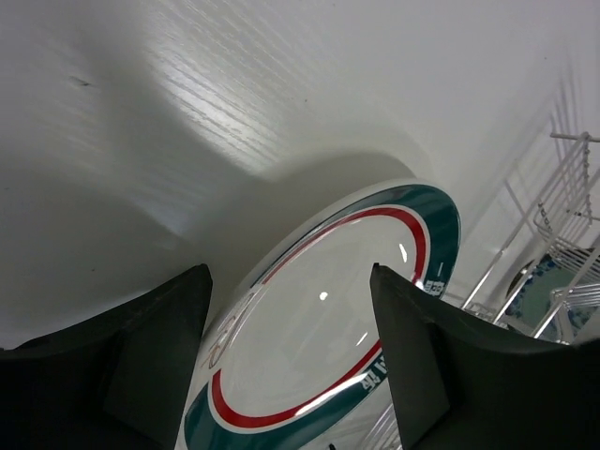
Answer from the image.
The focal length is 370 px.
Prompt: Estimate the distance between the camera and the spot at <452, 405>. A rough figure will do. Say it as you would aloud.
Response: sixty-six millimetres

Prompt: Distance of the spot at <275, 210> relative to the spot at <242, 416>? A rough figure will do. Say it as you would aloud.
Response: one hundred fifteen millimetres

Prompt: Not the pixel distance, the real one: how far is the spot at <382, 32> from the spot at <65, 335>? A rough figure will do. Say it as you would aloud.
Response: one hundred forty-five millimetres

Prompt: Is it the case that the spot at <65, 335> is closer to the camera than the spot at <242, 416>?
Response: yes

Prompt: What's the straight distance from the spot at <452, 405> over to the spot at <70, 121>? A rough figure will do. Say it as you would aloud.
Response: one hundred nine millimetres

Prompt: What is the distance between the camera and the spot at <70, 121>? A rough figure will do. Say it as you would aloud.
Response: ninety-four millimetres

